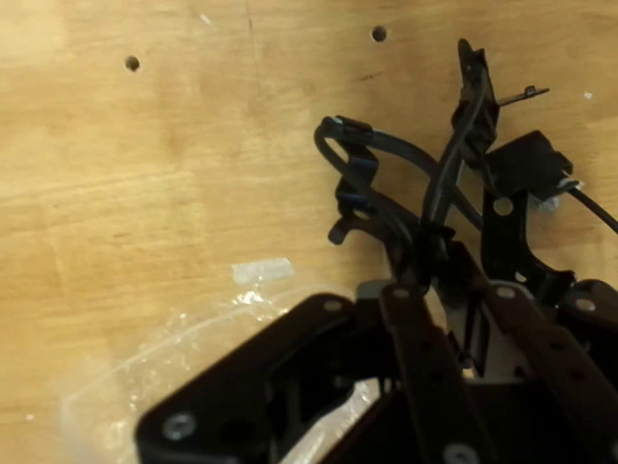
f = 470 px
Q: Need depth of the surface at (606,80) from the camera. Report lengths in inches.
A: Approximately 11.0 in.
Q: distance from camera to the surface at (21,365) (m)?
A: Approximately 0.357 m.
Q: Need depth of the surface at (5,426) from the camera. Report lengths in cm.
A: Approximately 36.6 cm.
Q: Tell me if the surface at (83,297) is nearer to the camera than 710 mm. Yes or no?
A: Yes.
